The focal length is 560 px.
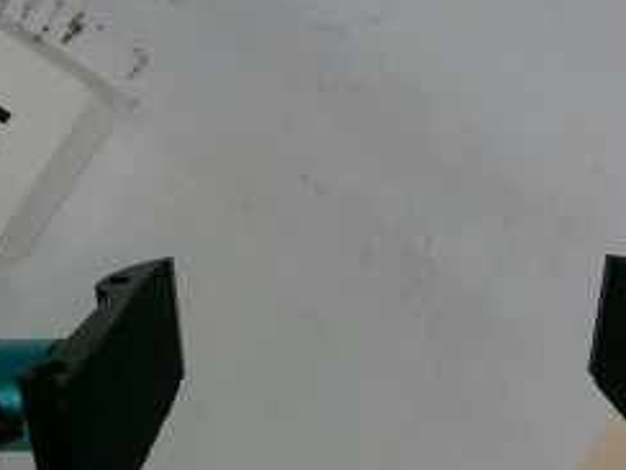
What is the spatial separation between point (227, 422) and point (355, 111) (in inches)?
6.08

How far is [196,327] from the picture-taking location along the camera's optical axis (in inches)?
9.99

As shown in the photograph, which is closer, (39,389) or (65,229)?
(39,389)

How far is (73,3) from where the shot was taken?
0.853 ft

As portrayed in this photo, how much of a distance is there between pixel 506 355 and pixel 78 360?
228 mm

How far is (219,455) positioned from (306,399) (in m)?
0.047

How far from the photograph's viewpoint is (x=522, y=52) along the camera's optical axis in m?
0.266

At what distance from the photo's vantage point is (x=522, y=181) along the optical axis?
26.2cm

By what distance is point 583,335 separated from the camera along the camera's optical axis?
0.260 m

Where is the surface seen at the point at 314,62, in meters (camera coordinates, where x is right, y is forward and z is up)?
(0.001, 0.262, 0.080)

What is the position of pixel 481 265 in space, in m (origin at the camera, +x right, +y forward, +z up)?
(0.079, 0.259, -0.015)

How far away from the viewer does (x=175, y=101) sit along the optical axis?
0.259 meters

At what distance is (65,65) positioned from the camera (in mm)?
258

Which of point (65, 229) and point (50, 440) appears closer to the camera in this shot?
point (50, 440)

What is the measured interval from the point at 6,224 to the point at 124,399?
0.176m

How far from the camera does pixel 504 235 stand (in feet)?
0.855

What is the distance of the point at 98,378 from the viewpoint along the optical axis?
0.237 ft

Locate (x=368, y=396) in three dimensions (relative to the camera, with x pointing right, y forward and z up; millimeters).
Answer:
(26, 255, -75)

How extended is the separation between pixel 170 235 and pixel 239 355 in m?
0.063

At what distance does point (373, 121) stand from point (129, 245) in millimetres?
125
